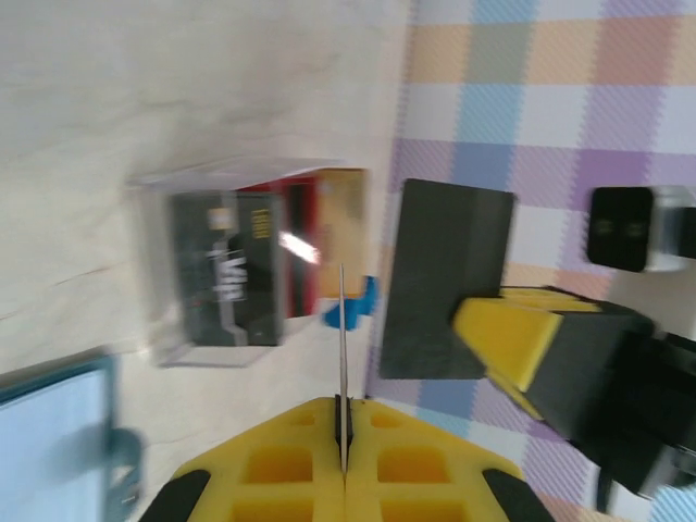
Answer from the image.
Pixel column 651, row 300 nearer to the lens than pixel column 521, row 171?
yes
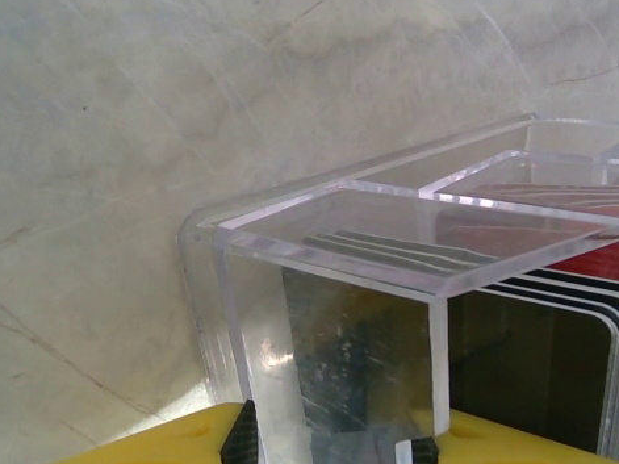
Pixel column 130, row 366 nearer to the lens than pixel column 611, row 283?
no
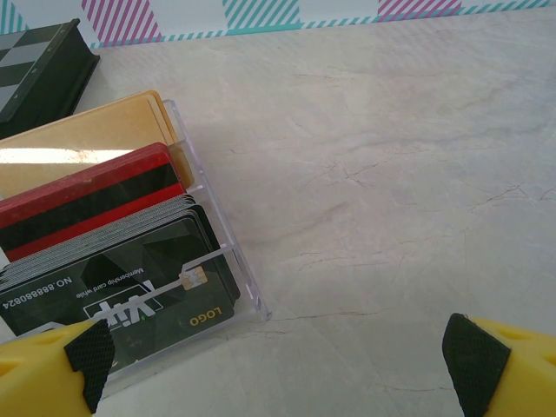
Pixel column 320, row 145 nearer to the lens than pixel column 102, row 301?
no
